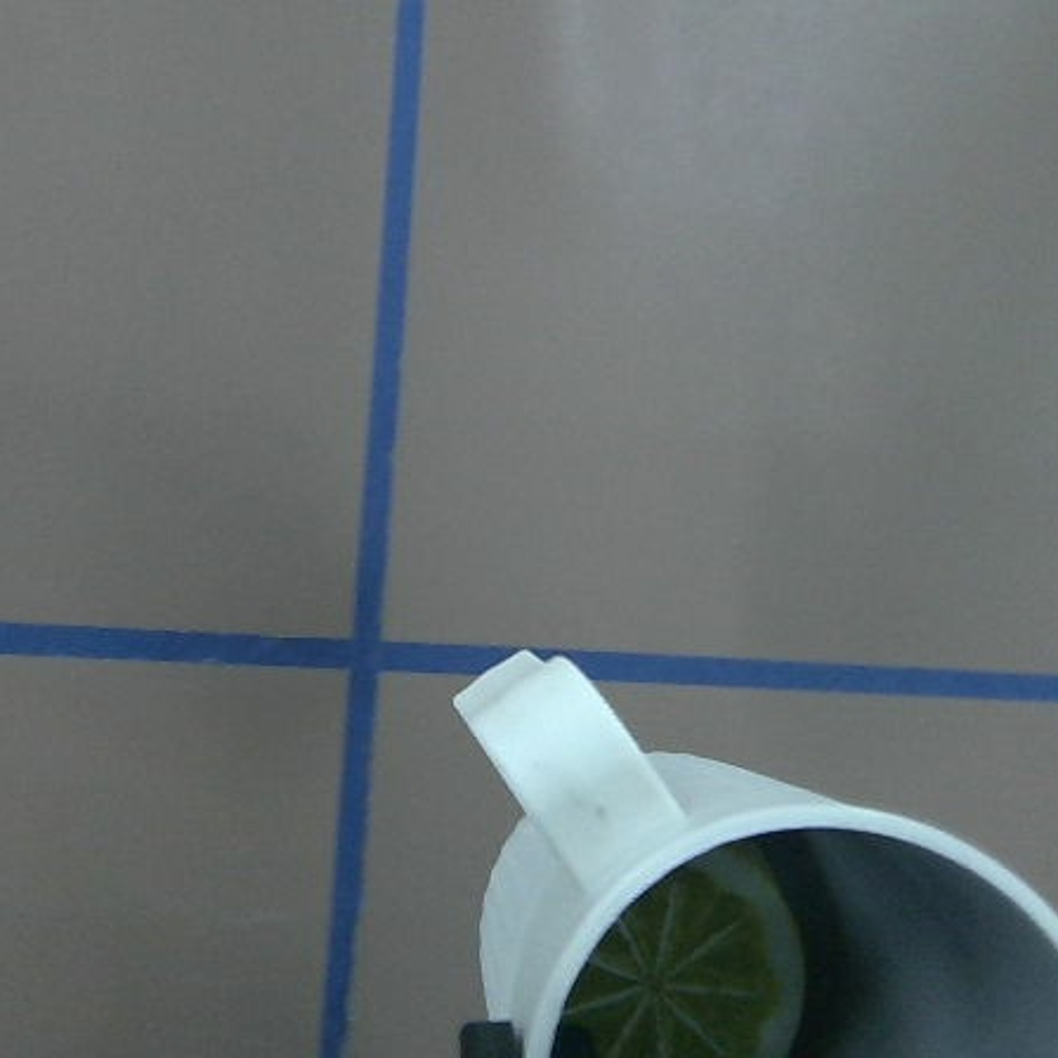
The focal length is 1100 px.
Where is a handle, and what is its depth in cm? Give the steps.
Location: (556, 740)
Edges: (499, 666), (631, 847)
Apparent size = √((631 - 499)² + (847 - 666)²) = 224 px
True size ≈ 3.8 cm
Depth = focal length · true size / apparent size = 1100 · 3.8 / 224 = 18.7 cm
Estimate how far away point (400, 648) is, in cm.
36.4
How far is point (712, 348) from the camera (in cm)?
40.4
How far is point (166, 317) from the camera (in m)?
0.37
